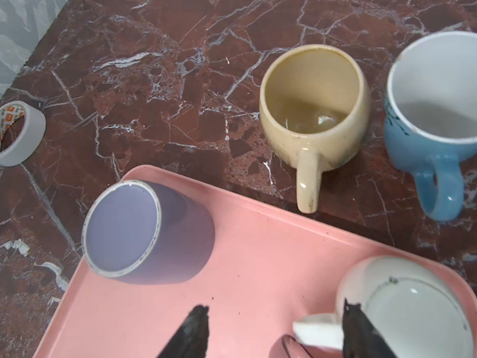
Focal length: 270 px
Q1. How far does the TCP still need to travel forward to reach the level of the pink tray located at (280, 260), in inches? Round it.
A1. 5

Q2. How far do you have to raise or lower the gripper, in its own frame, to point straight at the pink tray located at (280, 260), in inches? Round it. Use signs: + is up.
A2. -4

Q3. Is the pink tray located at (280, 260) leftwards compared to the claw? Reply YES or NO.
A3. NO

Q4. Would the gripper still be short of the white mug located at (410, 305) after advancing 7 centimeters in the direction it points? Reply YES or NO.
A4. NO

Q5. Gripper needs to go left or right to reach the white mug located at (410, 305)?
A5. right

